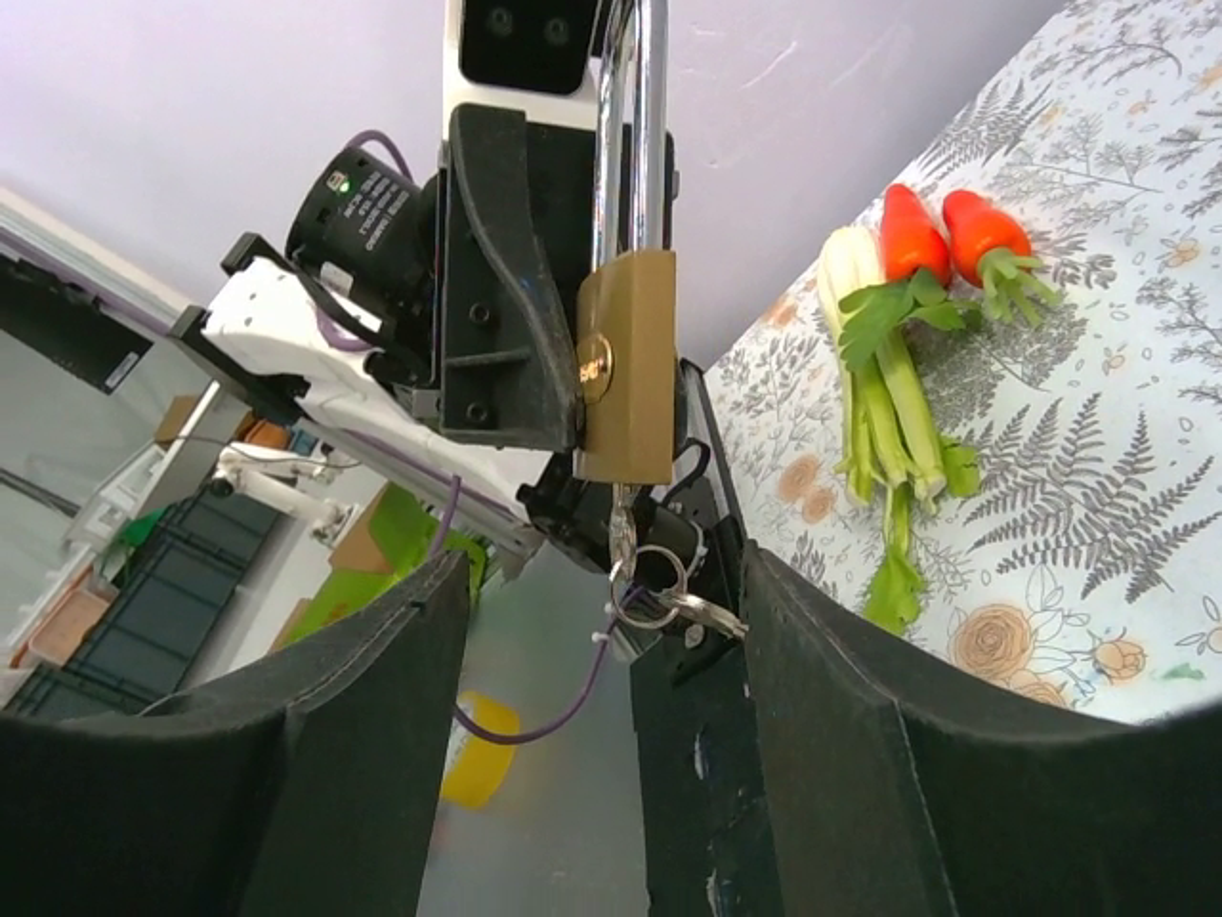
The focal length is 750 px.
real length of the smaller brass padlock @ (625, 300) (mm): 44
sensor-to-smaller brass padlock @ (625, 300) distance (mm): 145
